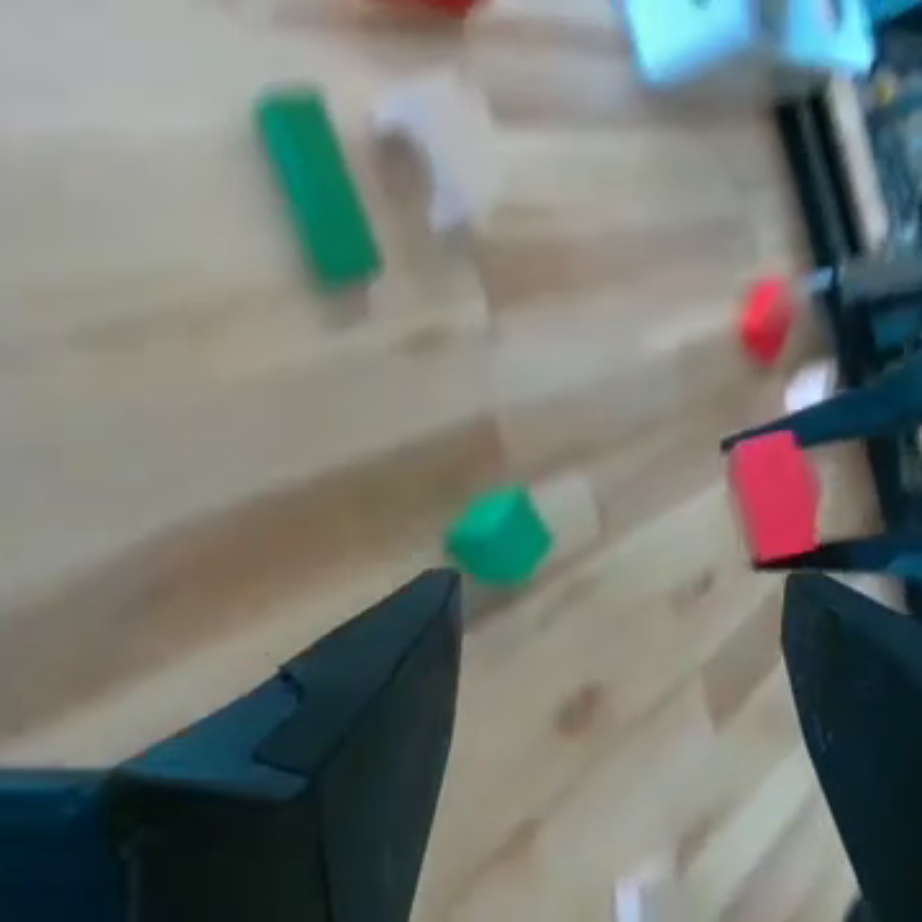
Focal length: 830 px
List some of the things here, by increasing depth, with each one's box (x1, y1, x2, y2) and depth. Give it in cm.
1. green rectangular block: [256, 90, 382, 289], 32.8 cm
2. green cube: [446, 487, 553, 586], 34.8 cm
3. white plastic piece: [374, 69, 499, 233], 35.7 cm

